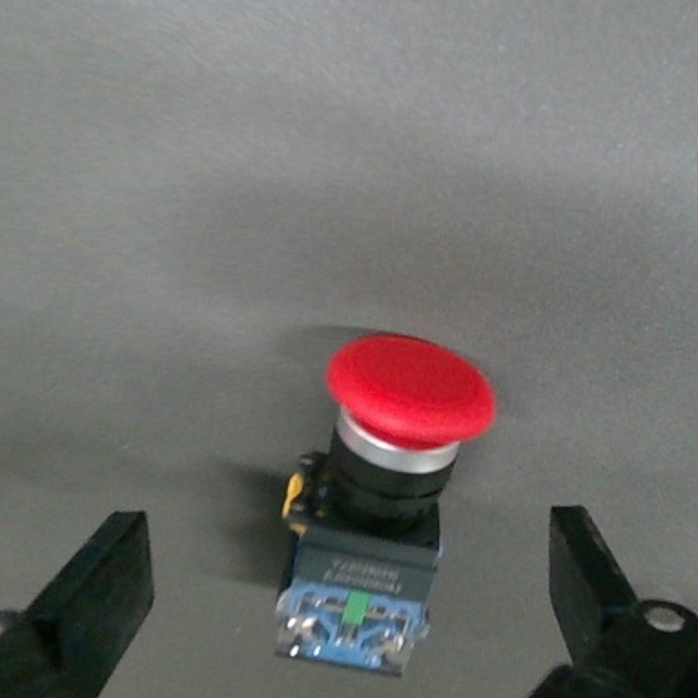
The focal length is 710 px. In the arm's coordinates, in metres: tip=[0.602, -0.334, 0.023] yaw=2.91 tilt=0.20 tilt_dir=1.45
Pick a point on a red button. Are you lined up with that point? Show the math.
Red button: pixel (392, 483)
Going straight down, the gripper lands at: (353, 555)
Gap right in the image: about 0.009 m
Gap up in the image: about 0.019 m
Image right, in the arm's axes = (cos(yaw), sin(yaw)) = (cos(2.91), sin(2.91)) = (-0.973, 0.230)
Image up, in the arm's axes = (-sin(yaw), cos(yaw)) = (-0.230, -0.973)
Move = gap right * image right + gap up * image up = 0.009 * (-0.973, 0.230) + 0.019 * (-0.230, -0.973) = (-0.013, -0.016) m
New position = tip + move = (0.602, -0.334) + (-0.013, -0.016) = (0.589, -0.350) m
Length of the move = sqrt((-0.013)^2 + (-0.016)^2) = 0.021 m
Lined up (within 0.02 m)? 0.021 >= 0.02, so no
